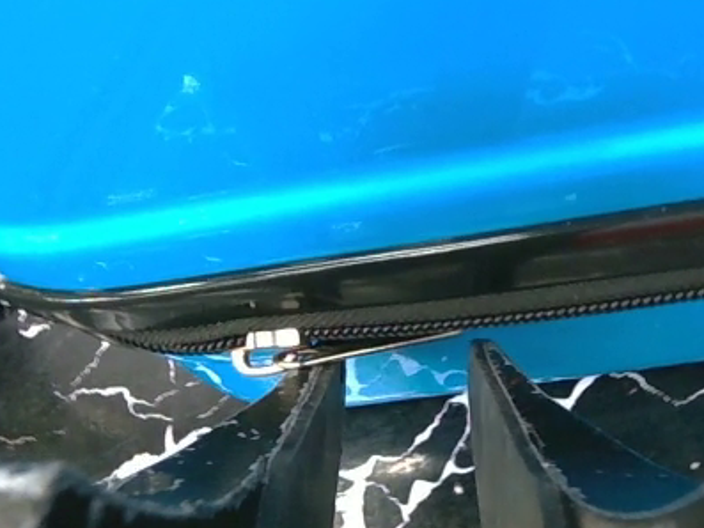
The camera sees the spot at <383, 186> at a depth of 10.0 centimetres.
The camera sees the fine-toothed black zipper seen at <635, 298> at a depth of 11.7 centimetres.
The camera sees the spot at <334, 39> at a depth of 8.4 centimetres.
